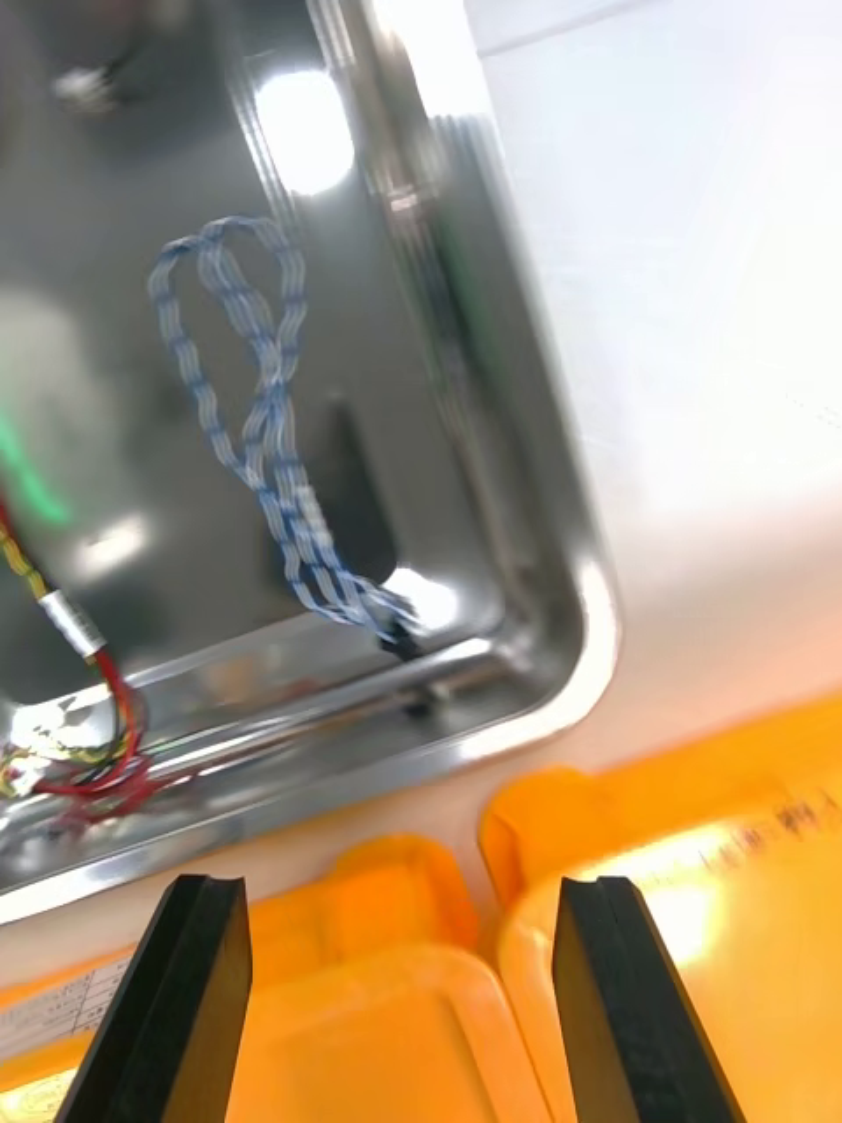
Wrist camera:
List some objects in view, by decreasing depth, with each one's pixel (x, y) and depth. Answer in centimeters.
- red yellow wire bundle: [116, 767]; 23.8 cm
- metal tray: [435, 439]; 22.4 cm
- blue white twisted cable: [271, 465]; 22.2 cm
- orange plastic bin: [369, 1002]; 19.0 cm
- orange plastic bin: [732, 843]; 18.5 cm

